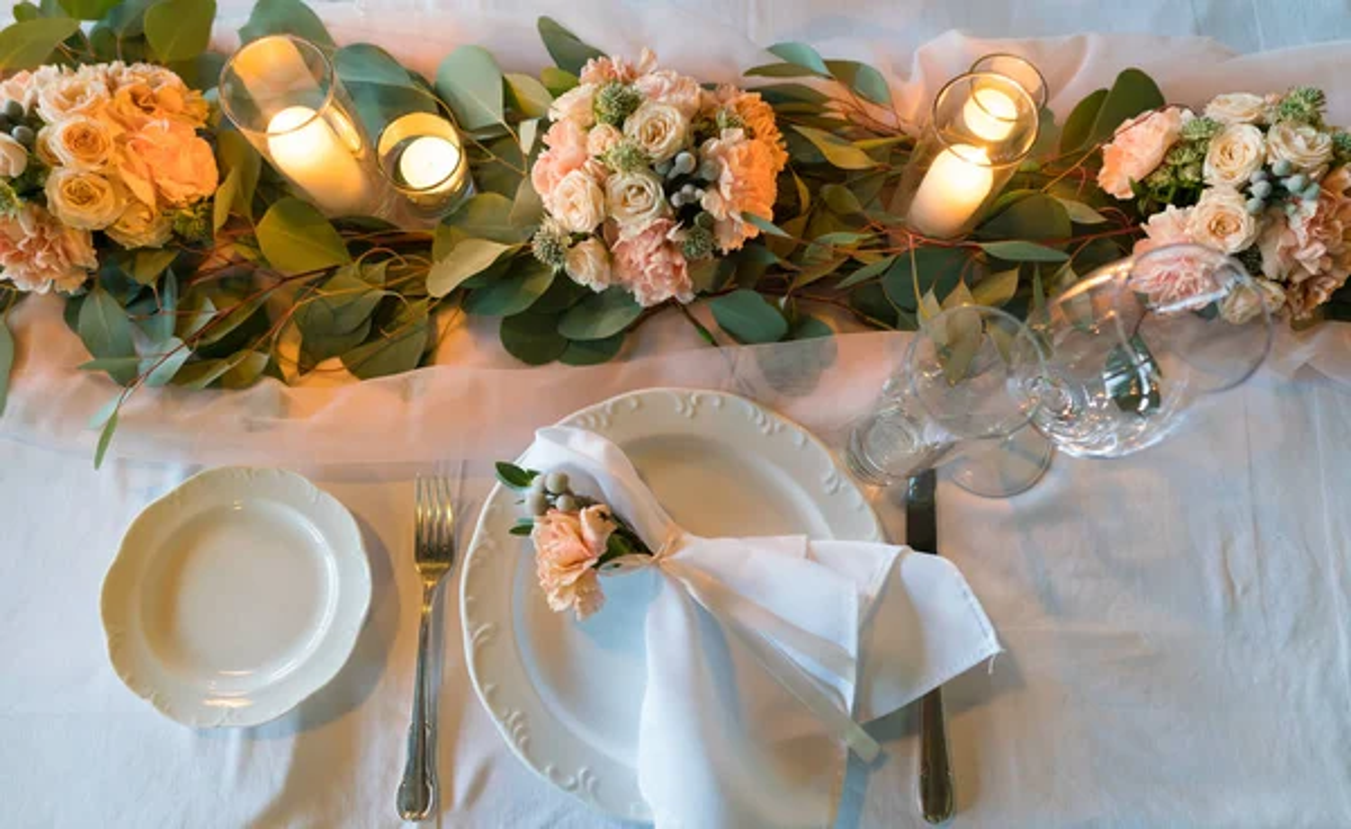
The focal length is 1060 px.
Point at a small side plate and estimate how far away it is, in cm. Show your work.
Location: (235, 598)
Edge pixels: (122, 681), (347, 512)
Size in the image = √((347 − 122)² + (681 − 512)²) = 281 px
Real size ≈ 16.5 cm
Depth = focal length × real size ÷ size in the image = 1060 × 16.5 ÷ 281 = 62.2 cm
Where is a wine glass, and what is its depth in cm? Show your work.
Location: (1147, 348)
Edge pixels: (1034, 422), (1250, 278)
Size in the image = √((1250 − 1034)² + (422 − 278)²) = 260 px
Real size ≈ 14.4 cm
Depth = focal length × real size ÷ size in the image = 1060 × 14.4 ÷ 260 = 58.7 cm
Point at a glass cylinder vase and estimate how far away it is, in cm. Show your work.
Location: (302, 125)
Edge pixels: (244, 46), (374, 215)
Size in the image = √((374 − 244)² + (215 − 46)²) = 213 px
Real size ≈ 12.5 cm
Depth = focal length × real size ÷ size in the image = 1060 × 12.5 ÷ 213 = 62.2 cm
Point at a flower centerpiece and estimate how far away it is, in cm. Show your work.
Location: (651, 176)
Edge pixels: (532, 246), (771, 109)
Size in the image = √((771 − 532)² + (246 − 109)²) = 275 px
Real size ≈ 14.7 cm
Depth = focal length × real size ÷ size in the image = 1060 × 14.7 ÷ 275 = 56.7 cm
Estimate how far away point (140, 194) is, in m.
0.598
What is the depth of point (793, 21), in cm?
76.9
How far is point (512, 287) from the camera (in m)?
0.643
